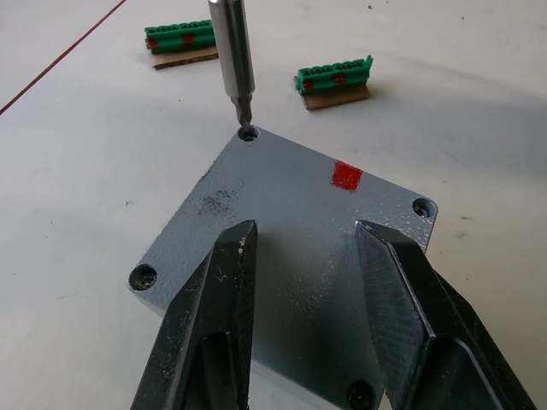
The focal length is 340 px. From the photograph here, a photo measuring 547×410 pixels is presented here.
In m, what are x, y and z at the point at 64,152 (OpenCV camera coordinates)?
(-0.112, -0.027, 0.179)

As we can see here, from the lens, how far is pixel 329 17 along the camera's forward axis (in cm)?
25.8

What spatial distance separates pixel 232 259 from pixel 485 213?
6.31 inches

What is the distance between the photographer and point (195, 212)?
4.27 inches

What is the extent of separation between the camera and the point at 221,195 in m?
0.11

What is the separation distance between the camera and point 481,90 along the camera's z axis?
8.96 inches

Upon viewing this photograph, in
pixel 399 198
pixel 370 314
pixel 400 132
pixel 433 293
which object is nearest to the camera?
pixel 433 293

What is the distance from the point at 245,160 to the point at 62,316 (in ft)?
0.33

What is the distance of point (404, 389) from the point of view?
0.215ft

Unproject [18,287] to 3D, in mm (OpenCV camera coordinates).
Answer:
(-110, 36, 142)

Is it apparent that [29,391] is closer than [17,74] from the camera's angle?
Yes

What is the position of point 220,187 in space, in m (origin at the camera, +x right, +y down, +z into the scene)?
(-0.018, -0.005, 0.114)

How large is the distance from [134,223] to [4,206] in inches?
2.51

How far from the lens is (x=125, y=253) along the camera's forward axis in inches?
6.04

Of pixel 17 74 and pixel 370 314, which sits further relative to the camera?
pixel 17 74

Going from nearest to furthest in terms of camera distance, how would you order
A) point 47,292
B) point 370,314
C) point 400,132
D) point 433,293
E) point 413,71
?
point 433,293 < point 370,314 < point 47,292 < point 400,132 < point 413,71

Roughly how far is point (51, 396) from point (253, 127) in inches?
4.95

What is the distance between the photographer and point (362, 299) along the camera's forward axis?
0.10 metres

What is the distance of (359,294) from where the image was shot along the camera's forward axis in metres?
0.10

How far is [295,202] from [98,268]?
9.7 cm

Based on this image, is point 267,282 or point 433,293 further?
point 267,282

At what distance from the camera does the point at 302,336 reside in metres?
0.09

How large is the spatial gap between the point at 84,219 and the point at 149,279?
8.3 cm
